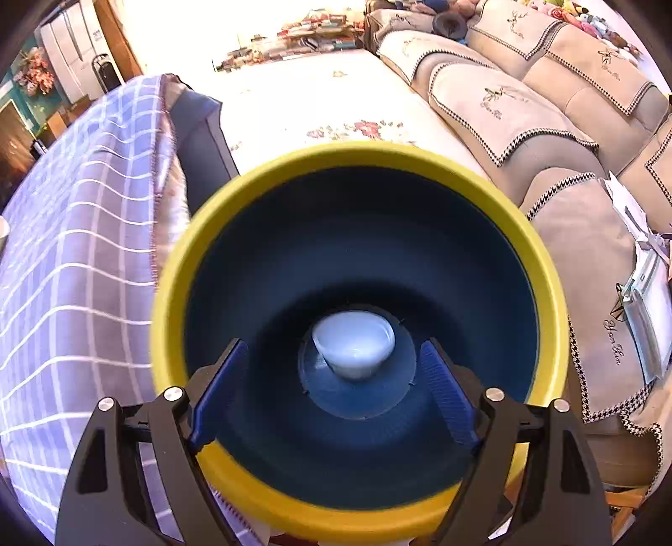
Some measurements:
Operator: Need the camera-distance difference: the point at <161, 300> minus the point at <221, 369>. I need it in centimeters.
Robot: Roughly 3.1 cm
Operator: Along the viewing direction, how far away is the point at <368, 188>? I need it in centimeters.
Robot: Roughly 17.7 cm
Operator: Compare the point at <336, 69> with the point at <273, 212>: which one is closer to the camera?
Robot: The point at <273, 212>
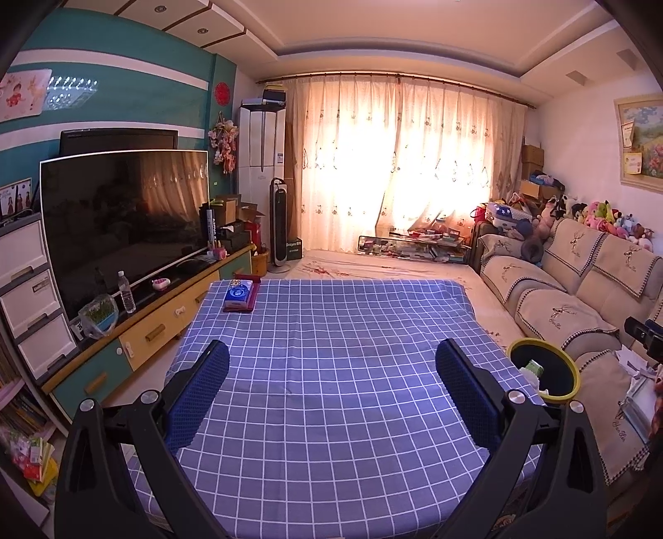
Operator: Need the camera-distance difference: the point at <380, 255> minus the point at <479, 438>. I need it in centimeters.
Robot: Roughly 269.2 cm
Operator: Along the viewing direction, how far away is the point at <180, 156>? I need it in centimeters.
Robot: Roughly 153.9 cm
Operator: Compare the point at <129, 266> with the point at <445, 461>: which one is closer to the camera?
Robot: The point at <445, 461>
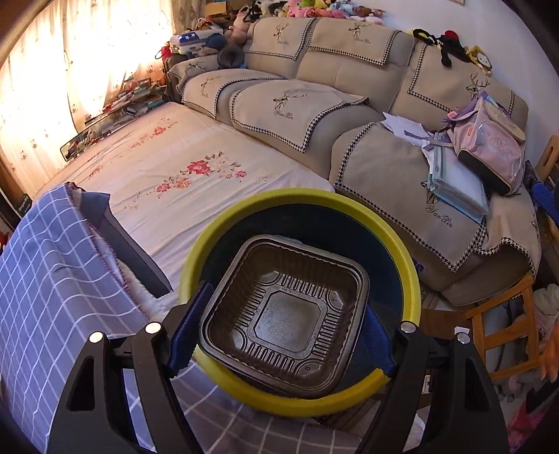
Operator: Along the viewing direction, how far away is the point at <197, 333>? I need it in centimeters.
Robot: Roughly 8.5 cm
Operator: Compare the point at <414, 108> with the point at <121, 131>: which one is closer to the camera?
Robot: The point at <414, 108>
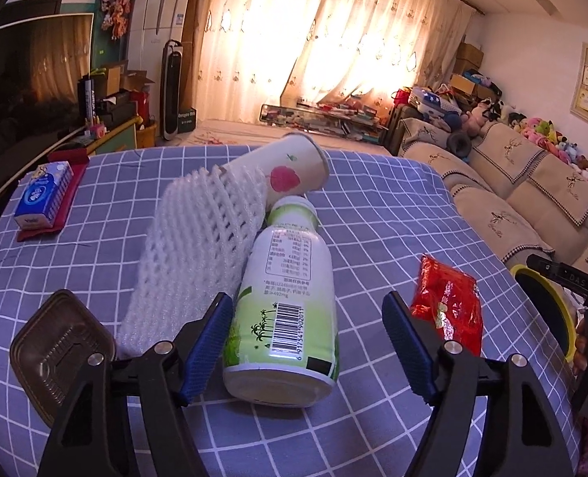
Operator: Along the viewing direction, how far away is the point at <350, 335>? I need it in centimeters.
Robot: Roughly 15.6 cm
Operator: Compare the point at <346, 404> with the point at <91, 248>: which one is closer to the camera?
Robot: The point at <346, 404>
